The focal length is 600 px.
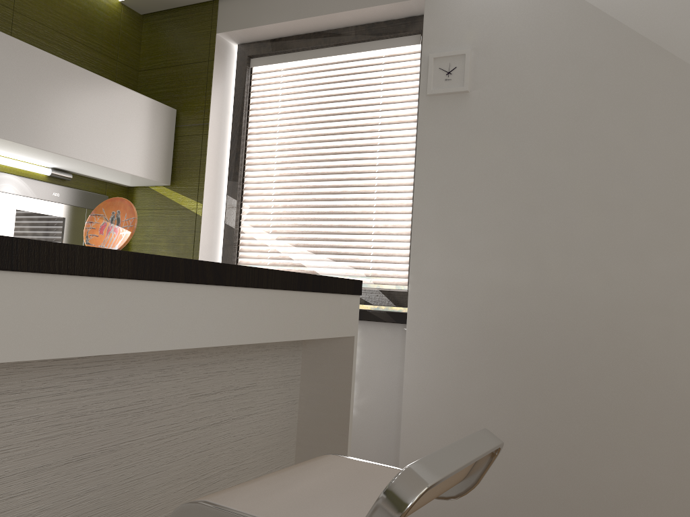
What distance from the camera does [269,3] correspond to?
3164 millimetres

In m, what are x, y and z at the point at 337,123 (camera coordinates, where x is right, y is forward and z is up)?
(-0.16, 12.69, 2.87)

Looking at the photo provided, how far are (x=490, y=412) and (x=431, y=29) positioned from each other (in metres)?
1.65

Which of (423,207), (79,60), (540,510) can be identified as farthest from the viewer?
(79,60)

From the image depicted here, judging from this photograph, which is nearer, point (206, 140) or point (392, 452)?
point (392, 452)

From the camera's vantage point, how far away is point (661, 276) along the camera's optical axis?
2.15m

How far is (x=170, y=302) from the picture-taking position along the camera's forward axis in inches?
49.3

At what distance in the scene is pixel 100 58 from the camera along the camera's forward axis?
329 cm

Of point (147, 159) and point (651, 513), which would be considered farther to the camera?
point (147, 159)

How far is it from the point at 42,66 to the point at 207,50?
961mm

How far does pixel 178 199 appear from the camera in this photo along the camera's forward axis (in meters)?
3.32

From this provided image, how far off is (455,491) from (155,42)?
3.21m

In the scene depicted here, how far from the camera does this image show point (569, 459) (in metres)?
2.23

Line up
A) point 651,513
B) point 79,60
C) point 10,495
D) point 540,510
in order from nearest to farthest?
point 10,495 → point 651,513 → point 540,510 → point 79,60

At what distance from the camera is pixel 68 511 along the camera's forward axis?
1.28 meters

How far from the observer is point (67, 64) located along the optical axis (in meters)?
2.72

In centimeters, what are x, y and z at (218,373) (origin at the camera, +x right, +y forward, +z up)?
(-37, 173, -33)

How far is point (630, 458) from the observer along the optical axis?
2.15m

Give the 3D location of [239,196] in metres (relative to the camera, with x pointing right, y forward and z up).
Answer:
(-0.59, 3.35, 0.35)

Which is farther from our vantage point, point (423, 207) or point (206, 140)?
point (206, 140)

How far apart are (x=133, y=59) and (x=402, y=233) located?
1.93m

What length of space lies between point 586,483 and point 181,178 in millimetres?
2476

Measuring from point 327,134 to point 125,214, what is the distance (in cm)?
162
